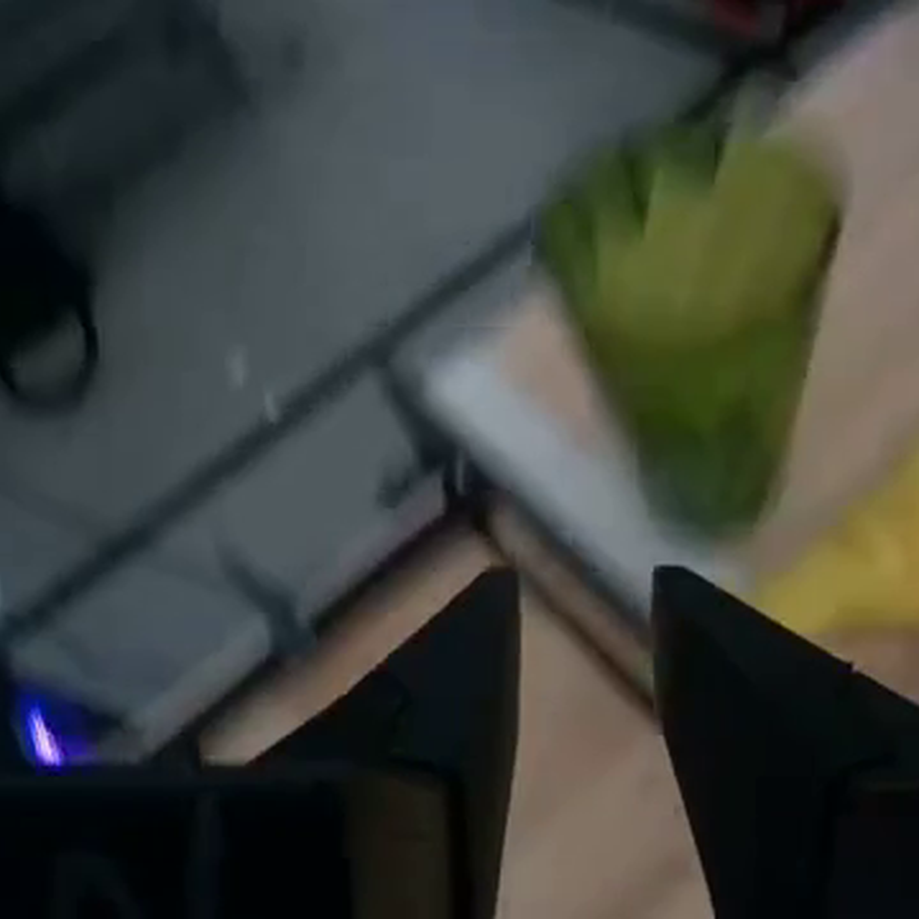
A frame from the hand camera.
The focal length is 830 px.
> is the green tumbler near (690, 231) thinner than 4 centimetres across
Nope.
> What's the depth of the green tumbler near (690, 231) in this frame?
26.1 centimetres.
